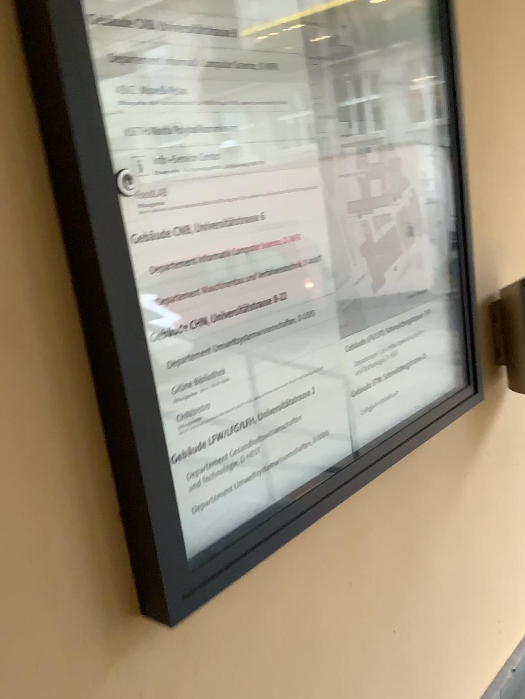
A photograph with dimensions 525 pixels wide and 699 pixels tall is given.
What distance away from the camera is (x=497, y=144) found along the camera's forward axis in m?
1.86

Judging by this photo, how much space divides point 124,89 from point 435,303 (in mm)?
835

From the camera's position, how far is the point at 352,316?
1.26m

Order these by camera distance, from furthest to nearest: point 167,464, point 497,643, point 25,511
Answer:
1. point 497,643
2. point 167,464
3. point 25,511

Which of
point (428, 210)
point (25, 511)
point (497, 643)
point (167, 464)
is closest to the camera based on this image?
point (25, 511)

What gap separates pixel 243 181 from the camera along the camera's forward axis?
102cm

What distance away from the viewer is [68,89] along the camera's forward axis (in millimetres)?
774

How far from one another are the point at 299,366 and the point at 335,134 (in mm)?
397

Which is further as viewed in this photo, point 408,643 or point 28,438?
point 408,643

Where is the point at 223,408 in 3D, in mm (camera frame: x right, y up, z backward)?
(-56, -85, -1013)

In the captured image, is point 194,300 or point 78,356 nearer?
point 78,356

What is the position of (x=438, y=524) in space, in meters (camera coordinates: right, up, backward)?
(0.40, -0.40, -1.60)

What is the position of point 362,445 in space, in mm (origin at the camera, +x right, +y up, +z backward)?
(183, -176, -1291)

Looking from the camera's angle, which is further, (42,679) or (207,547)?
(207,547)

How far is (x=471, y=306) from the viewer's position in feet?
5.46

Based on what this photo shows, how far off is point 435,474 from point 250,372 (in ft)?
2.34

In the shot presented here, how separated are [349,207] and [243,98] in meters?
0.30

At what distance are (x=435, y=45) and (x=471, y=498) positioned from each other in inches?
40.8

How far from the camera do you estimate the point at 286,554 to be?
1192mm

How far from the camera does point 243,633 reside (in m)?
1.11

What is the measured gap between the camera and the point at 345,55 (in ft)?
3.96

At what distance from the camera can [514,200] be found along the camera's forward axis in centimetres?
193

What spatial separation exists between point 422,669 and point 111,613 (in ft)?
3.03
